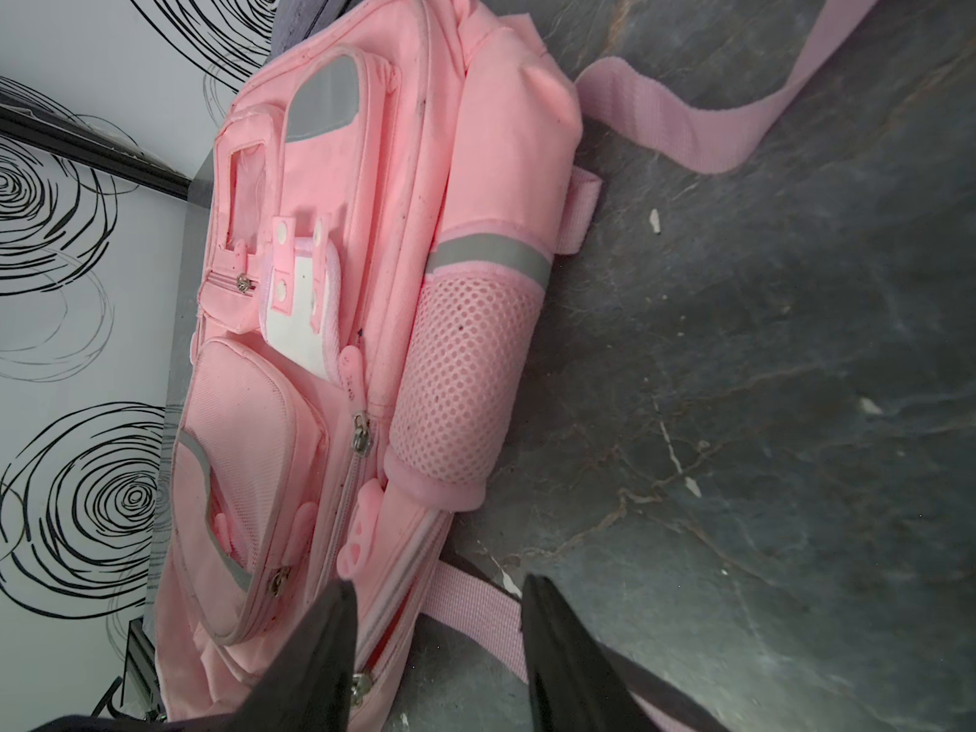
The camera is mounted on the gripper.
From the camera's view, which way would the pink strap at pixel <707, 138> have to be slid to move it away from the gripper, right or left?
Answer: Right.
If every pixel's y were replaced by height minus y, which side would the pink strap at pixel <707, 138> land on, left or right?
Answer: Right.
